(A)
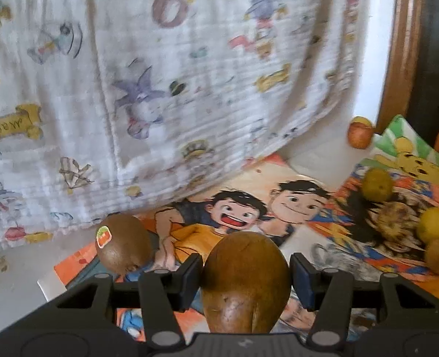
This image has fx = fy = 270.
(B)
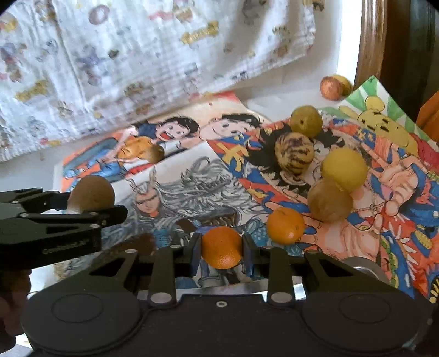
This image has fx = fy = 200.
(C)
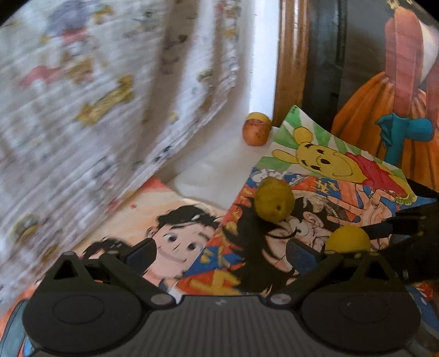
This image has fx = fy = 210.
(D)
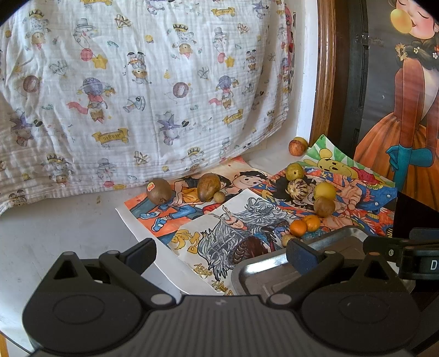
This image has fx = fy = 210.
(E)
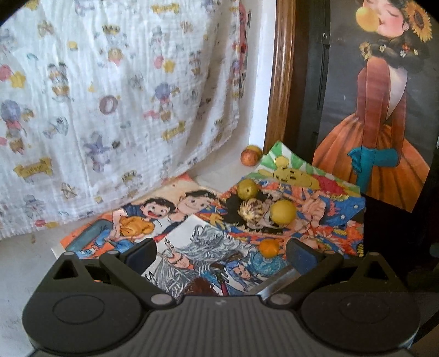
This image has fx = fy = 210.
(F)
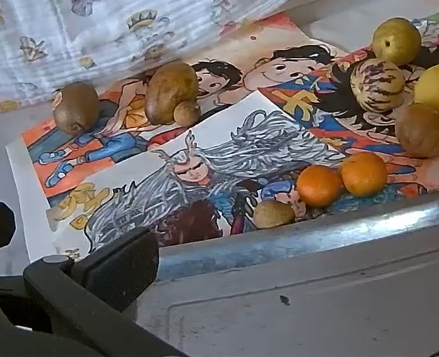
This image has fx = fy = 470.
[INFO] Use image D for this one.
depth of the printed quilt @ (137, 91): 334mm
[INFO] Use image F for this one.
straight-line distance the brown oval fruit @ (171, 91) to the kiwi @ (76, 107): 110mm
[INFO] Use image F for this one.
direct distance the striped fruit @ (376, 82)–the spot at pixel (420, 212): 147mm
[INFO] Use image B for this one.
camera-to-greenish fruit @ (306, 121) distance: 280mm
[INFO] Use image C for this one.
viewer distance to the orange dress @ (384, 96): 467mm
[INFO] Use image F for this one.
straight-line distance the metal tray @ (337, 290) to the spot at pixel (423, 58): 333mm
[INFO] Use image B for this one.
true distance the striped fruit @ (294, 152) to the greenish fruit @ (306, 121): 89mm
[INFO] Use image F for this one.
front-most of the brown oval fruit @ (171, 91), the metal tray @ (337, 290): The metal tray
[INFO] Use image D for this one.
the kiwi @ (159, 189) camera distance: 416mm
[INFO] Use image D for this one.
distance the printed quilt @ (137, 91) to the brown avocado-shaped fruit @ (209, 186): 253mm
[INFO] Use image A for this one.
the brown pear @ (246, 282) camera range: 119mm
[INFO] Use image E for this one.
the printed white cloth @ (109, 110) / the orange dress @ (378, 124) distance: 955mm
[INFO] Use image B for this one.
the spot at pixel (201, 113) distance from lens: 382mm
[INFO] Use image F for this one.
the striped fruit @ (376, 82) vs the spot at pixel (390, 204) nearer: The spot at pixel (390, 204)
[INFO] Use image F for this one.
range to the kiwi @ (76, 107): 502mm
